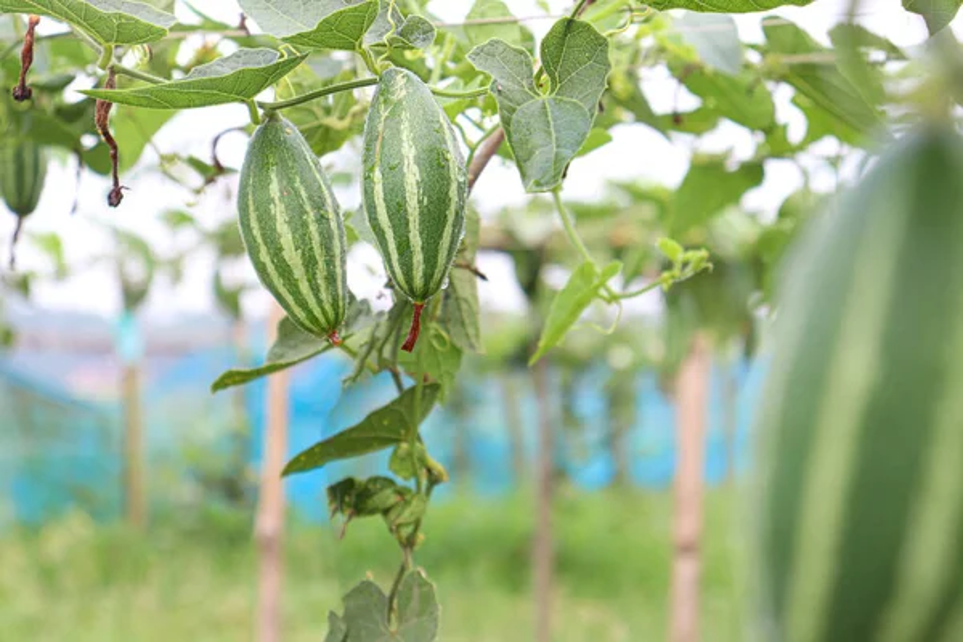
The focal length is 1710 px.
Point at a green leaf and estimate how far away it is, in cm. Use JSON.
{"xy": [209, 82], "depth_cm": 60.3}
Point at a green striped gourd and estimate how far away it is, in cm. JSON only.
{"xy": [414, 186], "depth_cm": 58.5}
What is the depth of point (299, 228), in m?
0.616
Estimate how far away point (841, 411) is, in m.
0.412
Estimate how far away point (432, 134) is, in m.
0.589
